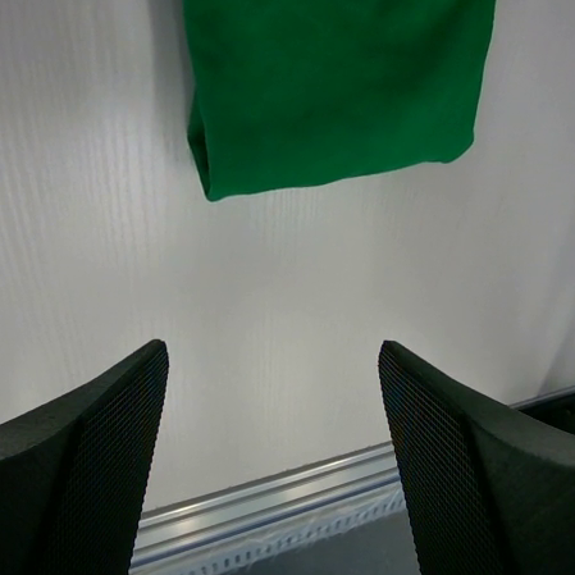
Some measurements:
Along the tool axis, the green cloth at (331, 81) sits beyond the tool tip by 130 mm.
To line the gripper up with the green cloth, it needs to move 26 mm to the right.
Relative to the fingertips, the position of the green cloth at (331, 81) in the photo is higher.
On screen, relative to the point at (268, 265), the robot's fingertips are lower.
